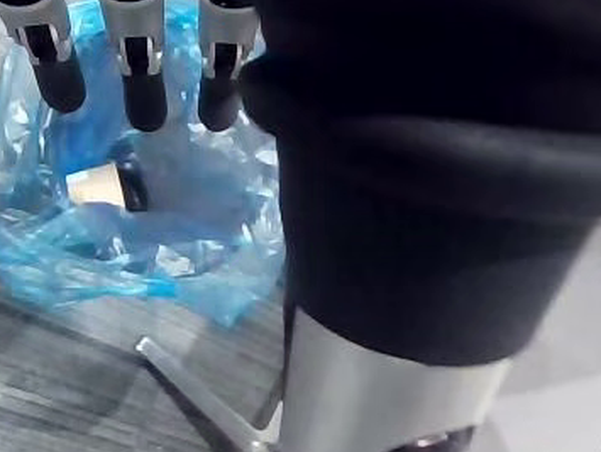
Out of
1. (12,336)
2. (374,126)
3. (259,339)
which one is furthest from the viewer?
(259,339)

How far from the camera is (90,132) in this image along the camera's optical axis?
1.693ft

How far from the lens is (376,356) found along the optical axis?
0.072m

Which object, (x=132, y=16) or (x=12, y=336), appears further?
(x=12, y=336)

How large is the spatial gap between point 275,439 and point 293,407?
2.189ft

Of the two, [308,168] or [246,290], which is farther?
[246,290]

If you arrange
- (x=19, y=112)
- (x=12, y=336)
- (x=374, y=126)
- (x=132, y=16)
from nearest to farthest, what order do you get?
(x=374, y=126)
(x=132, y=16)
(x=19, y=112)
(x=12, y=336)

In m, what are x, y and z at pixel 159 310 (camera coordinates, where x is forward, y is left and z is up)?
(0.661, 0.186, -0.111)

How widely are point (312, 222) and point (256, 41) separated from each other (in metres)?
0.065

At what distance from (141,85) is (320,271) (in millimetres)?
117

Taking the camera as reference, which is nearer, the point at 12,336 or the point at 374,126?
the point at 374,126

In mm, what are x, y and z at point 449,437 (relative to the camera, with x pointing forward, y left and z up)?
(82, -22, -32)

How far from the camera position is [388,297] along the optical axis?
0.066 metres

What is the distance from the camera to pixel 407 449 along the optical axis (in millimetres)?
81

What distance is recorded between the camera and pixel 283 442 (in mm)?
93

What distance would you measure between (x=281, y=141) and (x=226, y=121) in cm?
10.3

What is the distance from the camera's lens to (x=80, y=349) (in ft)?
1.954

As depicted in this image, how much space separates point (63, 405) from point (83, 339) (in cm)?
7.7

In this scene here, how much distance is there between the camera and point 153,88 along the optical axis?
16.2 centimetres

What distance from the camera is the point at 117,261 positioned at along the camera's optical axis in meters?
0.354

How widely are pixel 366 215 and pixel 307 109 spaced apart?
1.4 centimetres

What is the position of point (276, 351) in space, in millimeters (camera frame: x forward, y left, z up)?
(790, 39, -189)

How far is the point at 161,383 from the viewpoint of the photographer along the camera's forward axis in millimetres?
665
